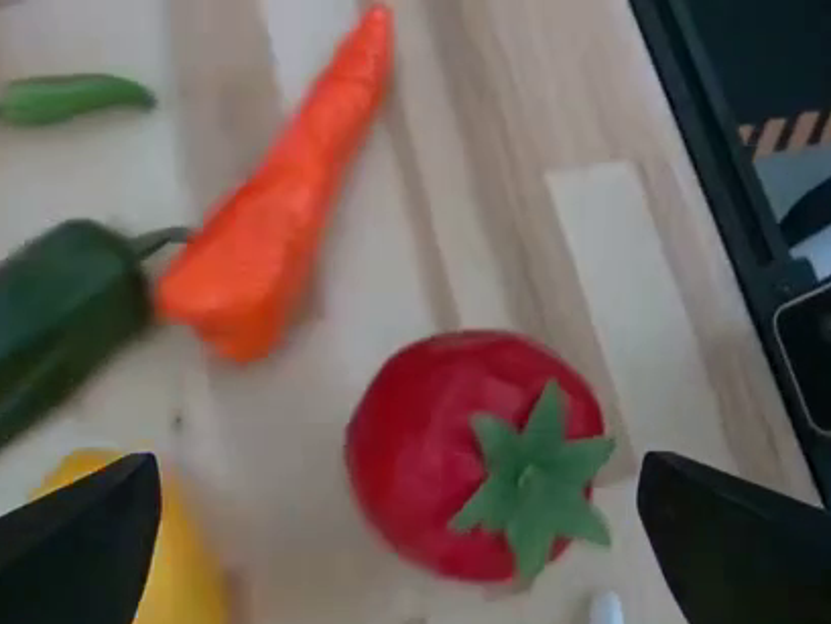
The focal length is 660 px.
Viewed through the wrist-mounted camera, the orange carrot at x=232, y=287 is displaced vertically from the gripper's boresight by 0.6 inches up.
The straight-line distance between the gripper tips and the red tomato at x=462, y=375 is 2.1 inches.
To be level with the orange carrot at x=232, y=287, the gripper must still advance 3.4 inches.
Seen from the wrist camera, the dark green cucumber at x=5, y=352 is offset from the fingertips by 4.2 inches left.
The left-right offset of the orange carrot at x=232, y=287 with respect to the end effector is 1.6 inches left.
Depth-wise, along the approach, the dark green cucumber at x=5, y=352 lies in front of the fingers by 3.3 inches.
